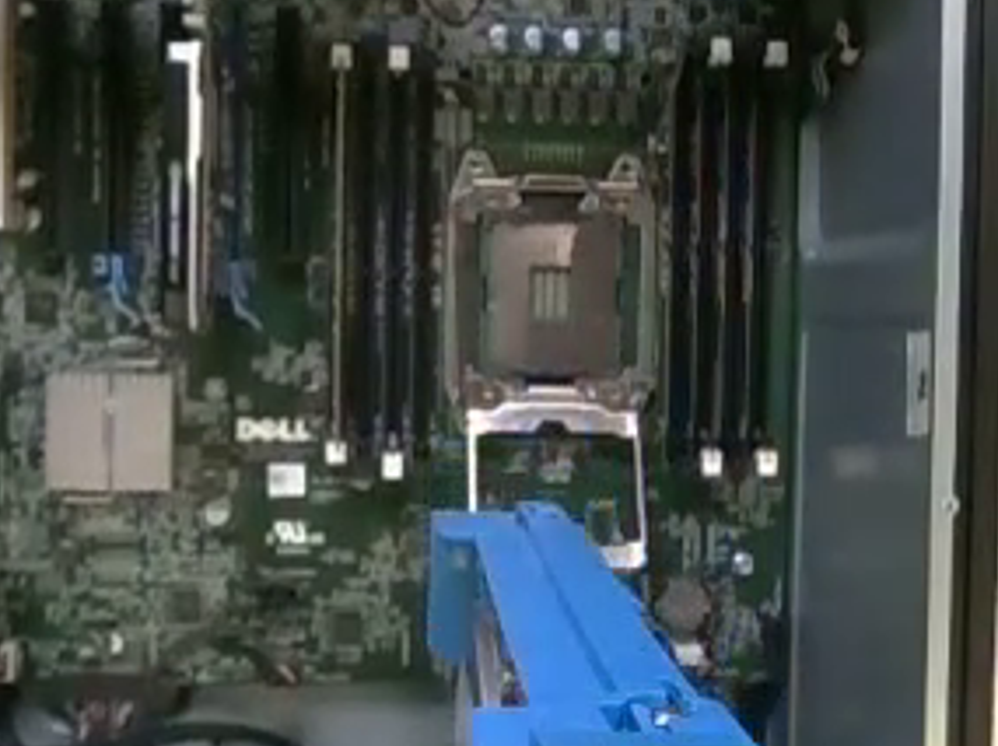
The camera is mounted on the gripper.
If each half of the frame held a separate inventory, which half's inventory, right or left, would contain the small silver chip seen at x=110, y=422? left
In which direction, right or left, would the small silver chip seen at x=110, y=422 travel across the frame if it were brought toward the middle? right
